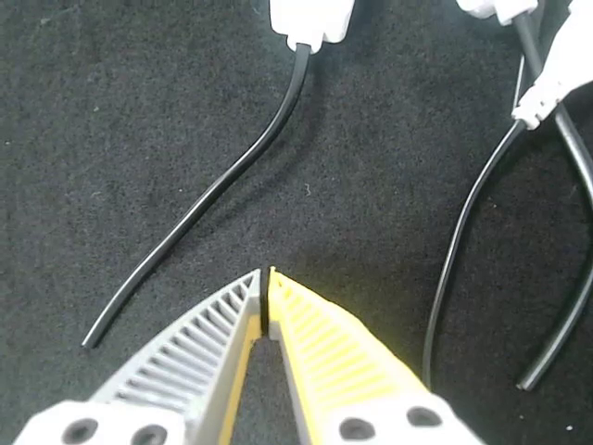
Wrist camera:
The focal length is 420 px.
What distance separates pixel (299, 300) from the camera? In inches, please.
4.5 inches
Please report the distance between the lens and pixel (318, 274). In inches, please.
5.8 inches
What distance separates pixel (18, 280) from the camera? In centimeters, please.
15.8 centimeters
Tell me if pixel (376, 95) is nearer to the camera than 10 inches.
yep
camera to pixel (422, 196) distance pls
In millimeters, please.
147 millimeters
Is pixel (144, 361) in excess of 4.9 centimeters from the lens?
yep
